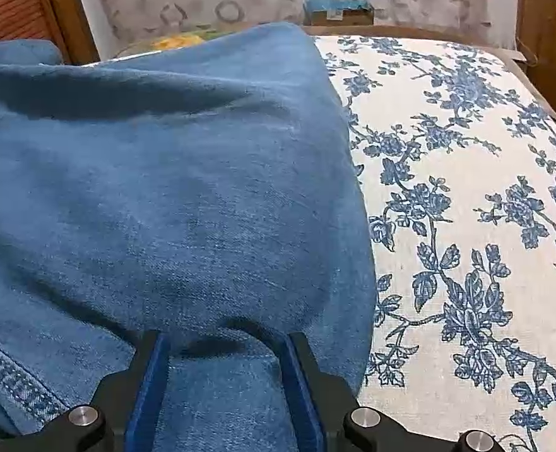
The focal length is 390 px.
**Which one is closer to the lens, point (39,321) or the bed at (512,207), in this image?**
From the camera's viewpoint, the closer of point (39,321) and the bed at (512,207) is point (39,321).

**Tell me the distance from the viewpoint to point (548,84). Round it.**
Point (548,84) is at a depth of 141 centimeters.

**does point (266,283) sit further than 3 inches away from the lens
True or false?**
True.

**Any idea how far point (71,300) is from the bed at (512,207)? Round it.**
distance from point (71,300) to the bed at (512,207) is roughly 18 centimeters

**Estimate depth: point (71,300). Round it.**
From the viewpoint of this photo, point (71,300) is 11 centimeters away.

